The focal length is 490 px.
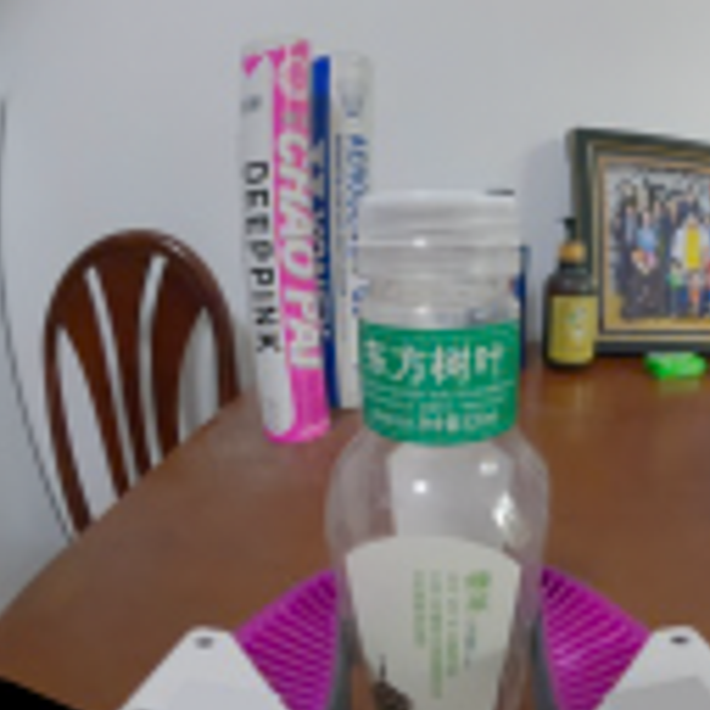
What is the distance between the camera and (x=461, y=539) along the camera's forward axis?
96 millimetres

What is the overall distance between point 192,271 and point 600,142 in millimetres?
628

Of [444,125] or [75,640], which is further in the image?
[444,125]

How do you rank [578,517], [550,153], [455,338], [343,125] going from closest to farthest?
[455,338]
[578,517]
[343,125]
[550,153]

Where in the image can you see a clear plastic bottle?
(438, 455)

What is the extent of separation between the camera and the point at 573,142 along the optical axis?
2.011 feet

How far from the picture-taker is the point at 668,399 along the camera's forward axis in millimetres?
475

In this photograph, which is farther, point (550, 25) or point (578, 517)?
point (550, 25)

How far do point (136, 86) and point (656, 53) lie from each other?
0.933m

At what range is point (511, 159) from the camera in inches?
26.95

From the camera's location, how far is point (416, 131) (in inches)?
27.72

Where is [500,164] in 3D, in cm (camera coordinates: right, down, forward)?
(21.3, -29.7, 69.1)

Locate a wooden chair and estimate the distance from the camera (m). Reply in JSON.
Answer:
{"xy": [125, 360], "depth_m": 0.743}

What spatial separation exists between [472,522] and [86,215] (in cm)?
100.7

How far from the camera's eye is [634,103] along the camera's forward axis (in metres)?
0.610

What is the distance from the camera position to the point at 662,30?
21.90 inches

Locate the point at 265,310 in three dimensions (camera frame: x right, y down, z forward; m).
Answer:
(-0.081, -0.040, 0.431)

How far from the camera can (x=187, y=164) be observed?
0.784 m

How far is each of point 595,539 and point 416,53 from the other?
28.59 inches
